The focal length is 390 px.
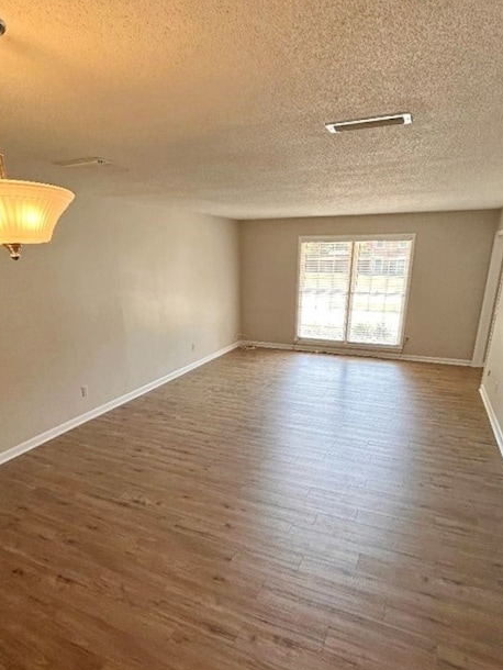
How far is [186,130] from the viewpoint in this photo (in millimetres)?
2281

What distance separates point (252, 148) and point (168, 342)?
3440 mm

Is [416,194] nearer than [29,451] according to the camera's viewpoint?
No

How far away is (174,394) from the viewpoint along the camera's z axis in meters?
5.05

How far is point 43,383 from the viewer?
145 inches

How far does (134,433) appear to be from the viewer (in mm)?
3865

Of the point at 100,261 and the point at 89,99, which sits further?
the point at 100,261

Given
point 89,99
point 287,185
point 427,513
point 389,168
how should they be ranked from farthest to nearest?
point 287,185, point 389,168, point 427,513, point 89,99

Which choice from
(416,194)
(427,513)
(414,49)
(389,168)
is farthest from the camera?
(416,194)

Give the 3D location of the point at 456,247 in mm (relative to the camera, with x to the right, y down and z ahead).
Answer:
(3107, -1256, 6309)

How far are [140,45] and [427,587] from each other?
8.94ft

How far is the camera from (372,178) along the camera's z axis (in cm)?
364

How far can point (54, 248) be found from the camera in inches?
150

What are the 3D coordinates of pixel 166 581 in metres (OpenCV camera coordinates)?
(-0.47, 1.38, 1.98)

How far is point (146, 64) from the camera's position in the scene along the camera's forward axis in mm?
1533

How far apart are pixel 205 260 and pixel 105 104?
180 inches

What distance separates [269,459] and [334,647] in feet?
5.77

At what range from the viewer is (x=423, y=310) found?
660cm

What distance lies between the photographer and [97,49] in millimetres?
1426

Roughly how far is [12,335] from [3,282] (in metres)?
0.45

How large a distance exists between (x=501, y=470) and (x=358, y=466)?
117 centimetres

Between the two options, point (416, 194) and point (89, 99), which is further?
point (416, 194)

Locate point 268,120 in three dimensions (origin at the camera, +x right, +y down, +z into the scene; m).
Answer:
(0.08, -1.06, 2.15)
